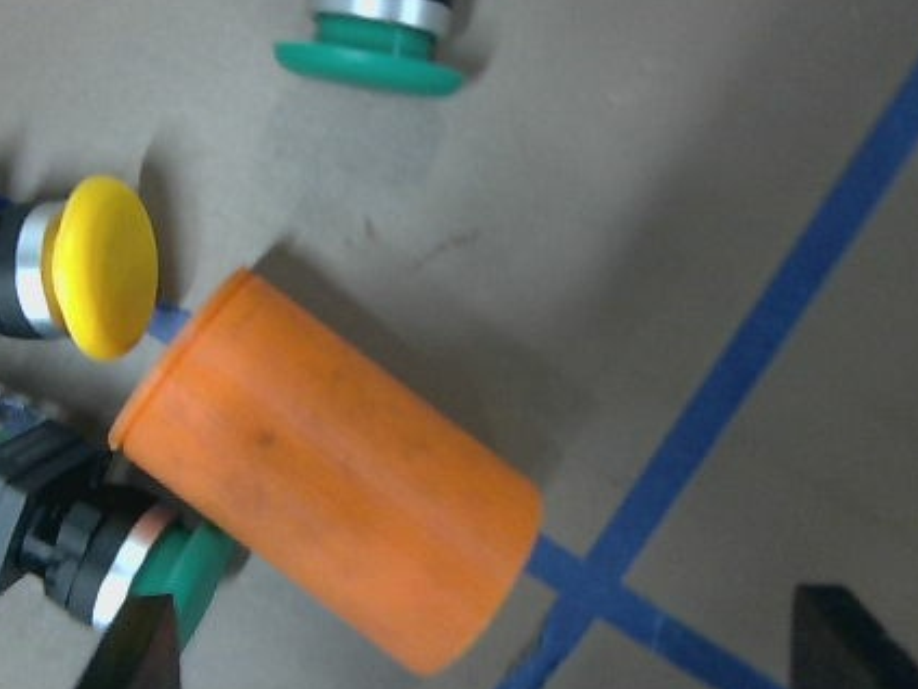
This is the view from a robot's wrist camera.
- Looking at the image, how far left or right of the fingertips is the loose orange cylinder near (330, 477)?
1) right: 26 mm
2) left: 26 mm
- 2)
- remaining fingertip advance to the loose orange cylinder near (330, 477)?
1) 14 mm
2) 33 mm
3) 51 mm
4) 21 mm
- 2)
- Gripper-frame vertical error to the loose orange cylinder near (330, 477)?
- up: 11 mm
